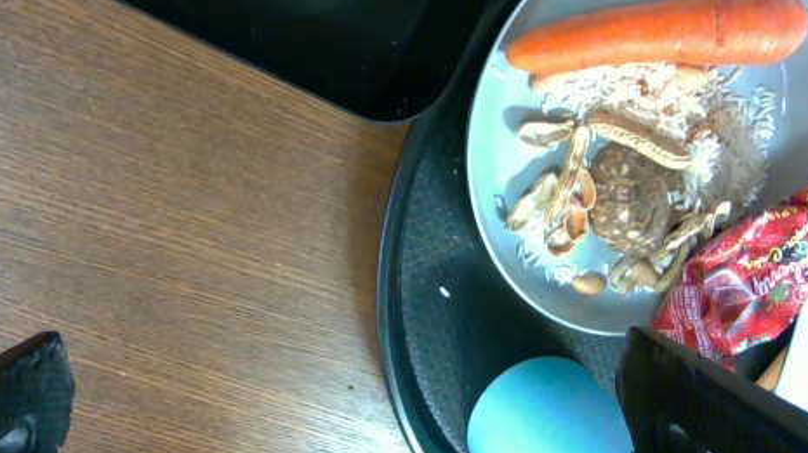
Q: Counting pixel columns from the left edge, does the red wrapper located at column 746, row 273 come after the middle column?
A: yes
Q: In an upside-down mirrored copy of this picture, flipped only top to bottom, which half holds the light blue cup located at column 546, row 417: right or left?
A: right
Q: Suppose a calibration error shifted a marker from the light blue cup located at column 546, row 417 to the red wrapper located at column 746, row 273. In which direction is the shift, left or right?
A: right
Q: Which side edge of the image is the orange carrot located at column 659, row 30 close to, right or left?
A: right
